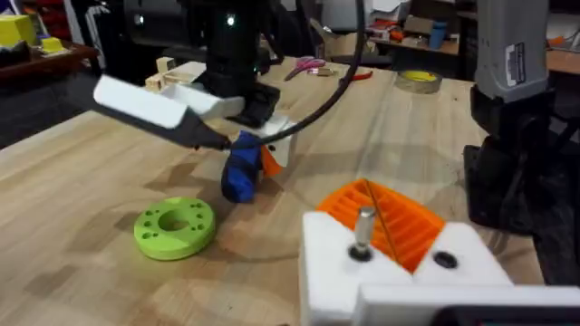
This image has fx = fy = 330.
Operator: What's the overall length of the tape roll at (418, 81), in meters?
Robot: 0.104
